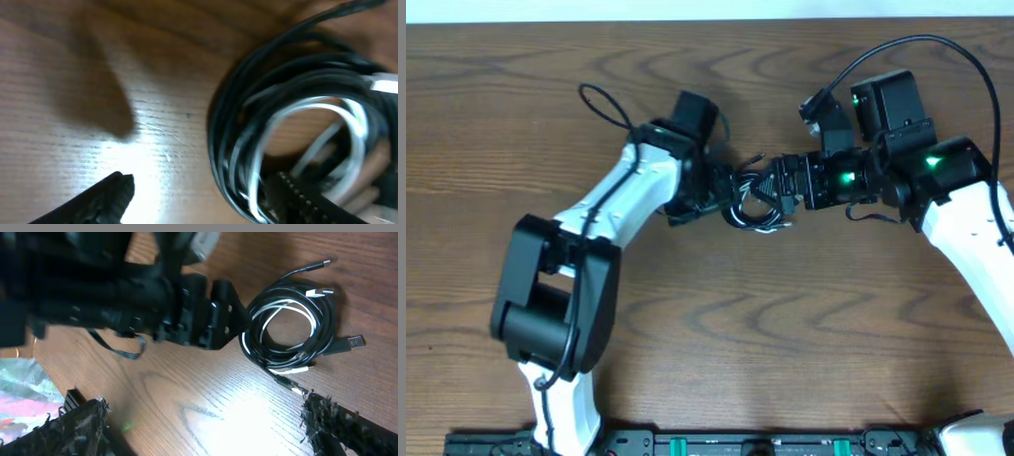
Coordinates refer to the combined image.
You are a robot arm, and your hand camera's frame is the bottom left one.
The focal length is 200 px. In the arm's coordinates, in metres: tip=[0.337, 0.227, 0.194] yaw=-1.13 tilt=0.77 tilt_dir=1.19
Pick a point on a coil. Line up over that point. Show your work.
Coil: at (292, 325)
Where the gripper would land: (283, 383)
Offset right in the picture ≈ 0.015 m
Offset up in the picture ≈ 0.074 m
Picture right, in the arm's axes = (cos(yaw), sin(yaw)) = (cos(-1.13), sin(-1.13)) = (0.427, -0.904)
Picture up, in the arm's axes = (-sin(yaw), cos(yaw)) = (0.904, 0.427)
Move = offset right * picture right + offset up * picture up = 0.015 * (0.427, -0.904) + 0.074 * (0.904, 0.427) = (0.073, 0.018) m
New position = tip + move = (0.337, 0.227) + (0.073, 0.018) = (0.410, 0.245) m
Distance to move = sqrt(0.073^2 + 0.018^2) = 0.075 m
Lined up before the move (within 0.02 m)? 0.075 >= 0.02, so no
